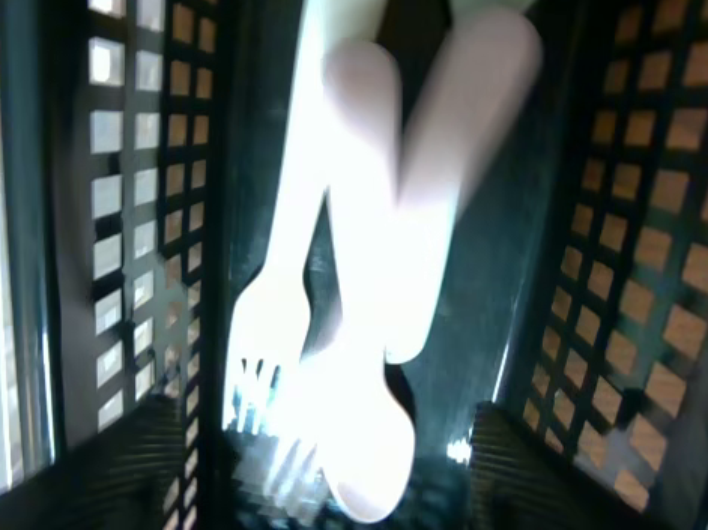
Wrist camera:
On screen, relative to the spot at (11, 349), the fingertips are lower.
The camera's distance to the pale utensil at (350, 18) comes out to 14 cm.
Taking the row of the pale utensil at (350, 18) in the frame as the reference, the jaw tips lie below it.
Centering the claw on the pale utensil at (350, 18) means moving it 1 cm right and 8 cm up.
